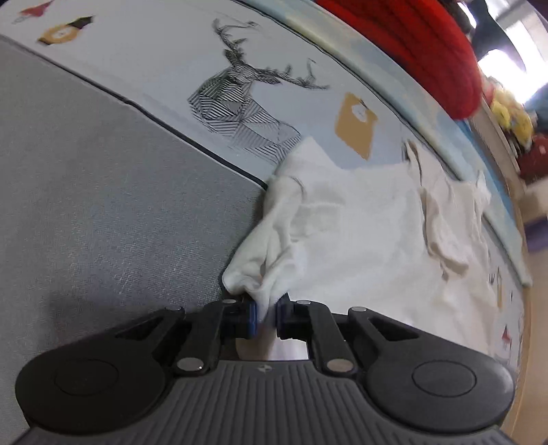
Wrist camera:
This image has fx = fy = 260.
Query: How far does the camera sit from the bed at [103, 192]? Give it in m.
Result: It's about 0.169 m away.
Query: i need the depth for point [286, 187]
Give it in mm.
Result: Roughly 201 mm.
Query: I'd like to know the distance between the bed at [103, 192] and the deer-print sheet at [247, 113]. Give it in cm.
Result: Around 16.6 cm, point to point.
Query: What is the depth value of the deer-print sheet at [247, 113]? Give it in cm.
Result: Somewhere near 25.4 cm.
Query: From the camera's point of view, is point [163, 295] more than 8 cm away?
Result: yes
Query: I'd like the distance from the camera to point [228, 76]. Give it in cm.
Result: I'd estimate 26.1 cm.
